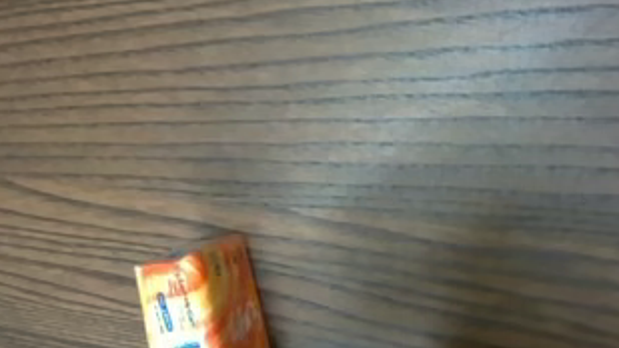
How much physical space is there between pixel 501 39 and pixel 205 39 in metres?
0.12

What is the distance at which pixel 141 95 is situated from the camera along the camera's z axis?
0.911ft

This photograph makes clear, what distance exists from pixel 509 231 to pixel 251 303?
103mm

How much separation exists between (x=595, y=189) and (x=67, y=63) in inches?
8.73

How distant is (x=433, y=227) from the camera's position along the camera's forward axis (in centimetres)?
25.3

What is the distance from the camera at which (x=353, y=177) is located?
0.851ft

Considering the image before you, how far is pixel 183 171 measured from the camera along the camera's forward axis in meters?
0.28

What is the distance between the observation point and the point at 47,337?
0.29 m

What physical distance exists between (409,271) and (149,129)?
0.12 meters

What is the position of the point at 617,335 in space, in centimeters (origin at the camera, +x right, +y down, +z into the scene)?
(11.1, 5.9, 24.1)

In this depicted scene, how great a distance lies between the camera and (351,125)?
259 mm

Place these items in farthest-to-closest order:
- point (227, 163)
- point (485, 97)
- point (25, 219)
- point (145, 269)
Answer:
point (25, 219), point (227, 163), point (485, 97), point (145, 269)

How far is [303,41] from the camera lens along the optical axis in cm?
26.2

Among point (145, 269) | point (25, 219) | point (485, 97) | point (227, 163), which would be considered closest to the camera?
point (145, 269)

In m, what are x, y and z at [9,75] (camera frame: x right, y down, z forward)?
(-0.139, -0.046, 0.292)

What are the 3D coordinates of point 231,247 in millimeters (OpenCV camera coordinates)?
(-31, 29, 254)

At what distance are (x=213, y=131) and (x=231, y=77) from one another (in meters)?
0.02

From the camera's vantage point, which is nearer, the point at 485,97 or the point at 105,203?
the point at 485,97

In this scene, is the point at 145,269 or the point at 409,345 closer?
the point at 145,269

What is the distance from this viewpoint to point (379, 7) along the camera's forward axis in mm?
255

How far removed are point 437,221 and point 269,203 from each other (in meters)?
0.07

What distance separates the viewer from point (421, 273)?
254mm
